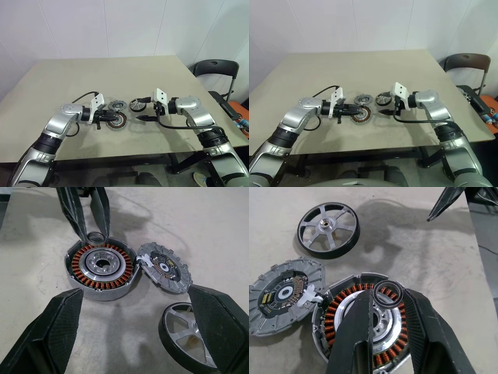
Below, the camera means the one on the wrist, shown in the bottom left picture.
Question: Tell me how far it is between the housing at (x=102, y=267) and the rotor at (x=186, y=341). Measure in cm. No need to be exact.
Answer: 13 cm

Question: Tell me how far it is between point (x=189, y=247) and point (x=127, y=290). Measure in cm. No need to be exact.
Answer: 17 cm

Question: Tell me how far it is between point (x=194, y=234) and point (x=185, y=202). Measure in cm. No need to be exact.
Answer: 13 cm

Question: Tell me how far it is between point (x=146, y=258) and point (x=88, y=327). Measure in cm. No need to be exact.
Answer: 12 cm

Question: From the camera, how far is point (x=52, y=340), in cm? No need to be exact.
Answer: 6 cm

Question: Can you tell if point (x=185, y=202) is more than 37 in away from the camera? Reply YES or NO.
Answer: NO

